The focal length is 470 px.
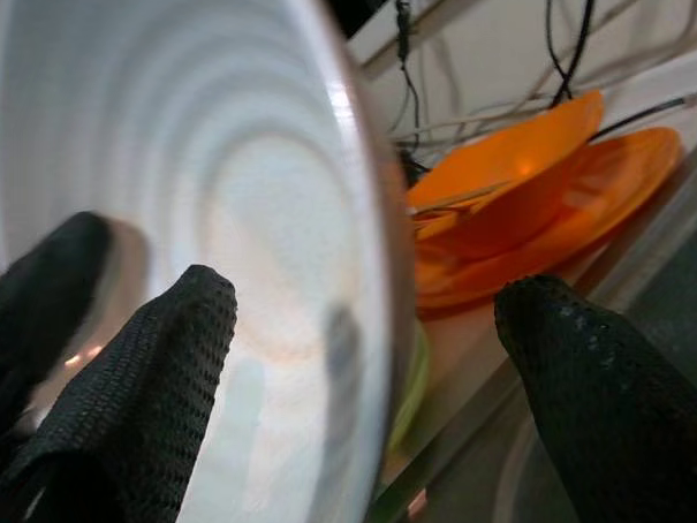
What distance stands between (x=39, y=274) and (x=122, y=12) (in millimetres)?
90

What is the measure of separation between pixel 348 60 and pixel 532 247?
0.935ft

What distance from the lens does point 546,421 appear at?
0.267 feet

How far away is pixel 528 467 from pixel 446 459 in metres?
0.034

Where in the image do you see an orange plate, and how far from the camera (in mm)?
(572, 215), 324 mm

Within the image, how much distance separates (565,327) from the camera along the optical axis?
7.6cm

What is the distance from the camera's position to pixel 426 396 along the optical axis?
253 millimetres

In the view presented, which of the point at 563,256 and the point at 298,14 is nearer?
the point at 298,14

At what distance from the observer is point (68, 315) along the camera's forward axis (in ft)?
0.524

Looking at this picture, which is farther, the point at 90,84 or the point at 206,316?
the point at 90,84

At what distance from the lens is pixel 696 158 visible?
30.4 centimetres

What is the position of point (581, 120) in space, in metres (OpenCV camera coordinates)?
(0.166, -0.101, 0.330)

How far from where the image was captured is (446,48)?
55.6 centimetres

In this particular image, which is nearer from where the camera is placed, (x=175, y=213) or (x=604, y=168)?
(x=175, y=213)

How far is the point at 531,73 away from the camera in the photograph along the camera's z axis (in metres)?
0.487

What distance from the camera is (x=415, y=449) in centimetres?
22.4

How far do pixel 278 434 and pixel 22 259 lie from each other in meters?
0.108

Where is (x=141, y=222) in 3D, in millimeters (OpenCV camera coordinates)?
(-78, -14, 170)
